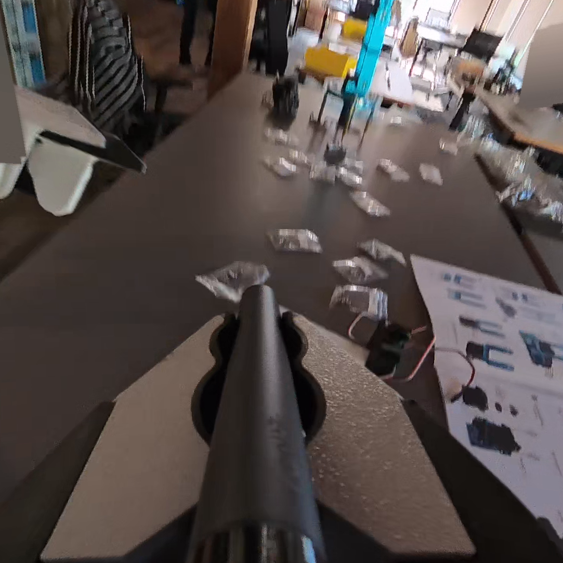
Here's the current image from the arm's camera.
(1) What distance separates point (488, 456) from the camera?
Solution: About 32.1 centimetres from the camera.
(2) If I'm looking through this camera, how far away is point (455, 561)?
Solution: Close to 5.8 centimetres.
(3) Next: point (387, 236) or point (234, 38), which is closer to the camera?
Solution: Looks like point (387, 236).
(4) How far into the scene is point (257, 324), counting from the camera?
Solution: I'd say 11.8 centimetres.
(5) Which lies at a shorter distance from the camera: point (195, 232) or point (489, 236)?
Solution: Should be point (195, 232).
